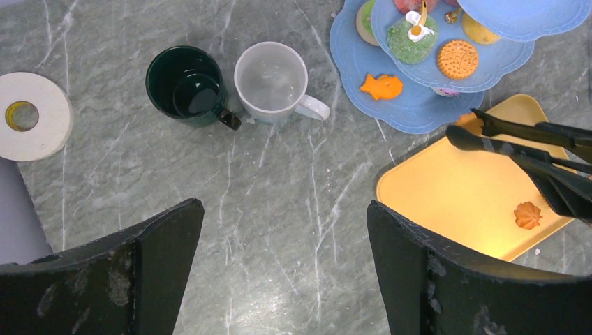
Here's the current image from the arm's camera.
Input: Quick check: if the gripper pushes 13 inches straight ahead, do the fingertips go beyond the yellow tray at (x=457, y=190)?
Output: yes
Input: To put the dark green mug at (x=186, y=90) where the yellow tray at (x=457, y=190) is, should it go right or left in the photo?
Output: right
Input: Does the gripper undershoot the white mug at (x=270, y=70) with its fingertips when it advances 6 inches in its pointing direction?
Output: yes
Input: left or right: gripper position relative to the white mug at (x=270, y=70) in the image?
Output: right
Input: Is a 30 inches forward movement of the gripper going to undershoot the dark green mug at (x=186, y=90) with the fingertips?
Output: no
Input: In this photo, which way must the dark green mug at (x=186, y=90) travel vertically to reach the yellow tray at (x=457, y=190): up or down?
Output: down
Input: To reach the white mug at (x=270, y=70) in this image, which way should the yellow tray at (x=457, y=190) go vertically?
Output: up
